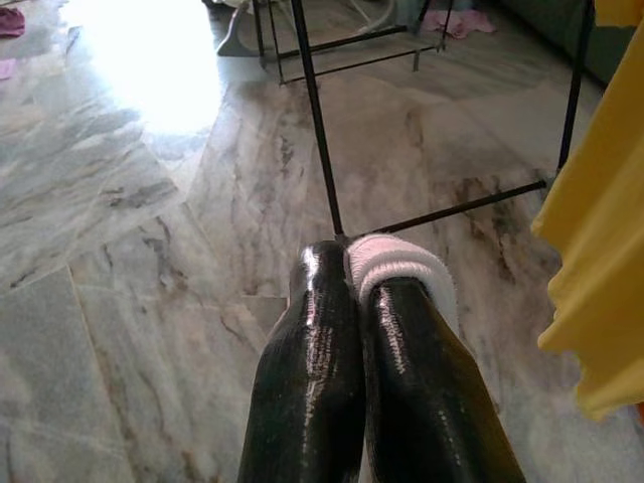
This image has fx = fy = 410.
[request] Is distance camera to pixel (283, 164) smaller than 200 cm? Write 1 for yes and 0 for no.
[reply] 1
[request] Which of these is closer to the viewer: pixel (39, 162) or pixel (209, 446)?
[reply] Pixel (209, 446)
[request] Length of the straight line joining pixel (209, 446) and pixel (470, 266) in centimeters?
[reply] ~62.4 cm
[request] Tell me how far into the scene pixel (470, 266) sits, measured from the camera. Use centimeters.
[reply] ~88.4 cm
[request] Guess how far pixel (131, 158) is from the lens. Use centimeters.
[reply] ~113.9 cm
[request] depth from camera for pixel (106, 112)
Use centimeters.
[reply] ~126.8 cm
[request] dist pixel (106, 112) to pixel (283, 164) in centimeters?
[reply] ~62.8 cm
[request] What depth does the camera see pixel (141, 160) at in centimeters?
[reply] ~113.4 cm
